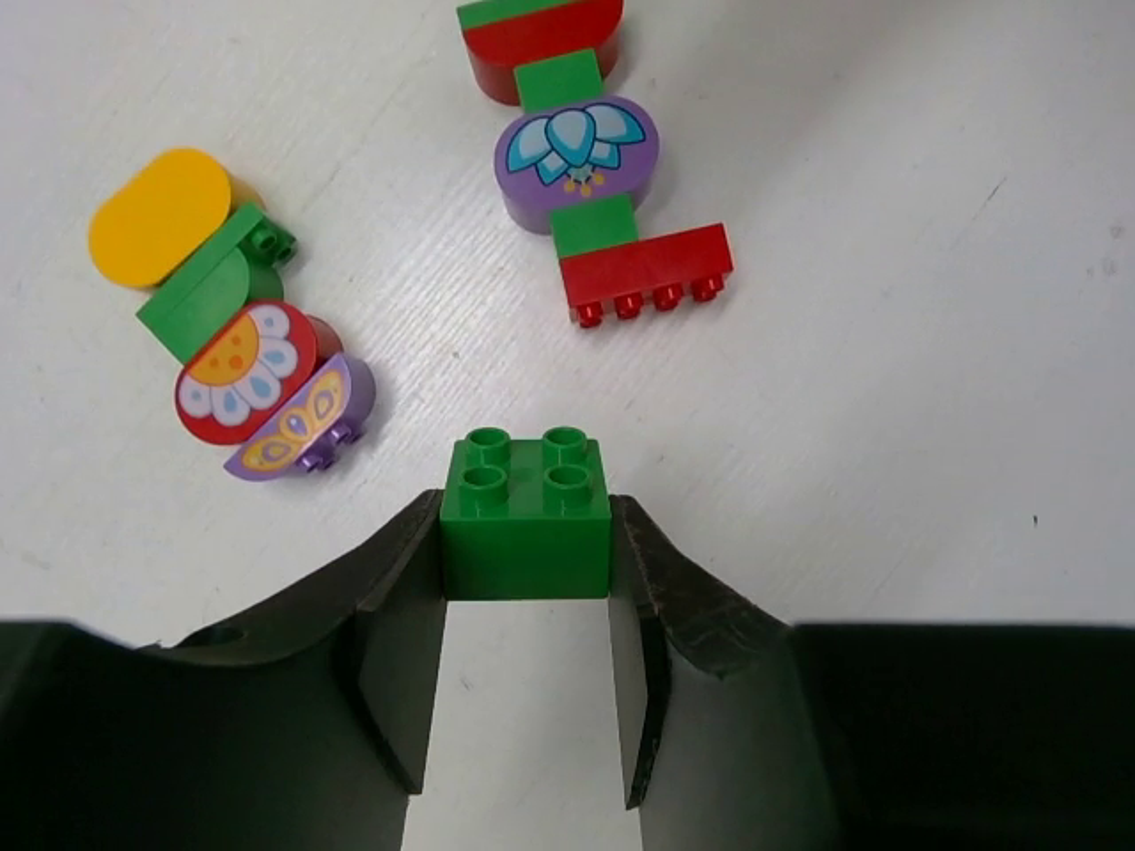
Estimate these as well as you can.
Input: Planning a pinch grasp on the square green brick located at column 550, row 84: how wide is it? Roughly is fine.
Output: ~2 centimeters
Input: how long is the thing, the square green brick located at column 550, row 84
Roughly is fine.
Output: ~3 centimeters
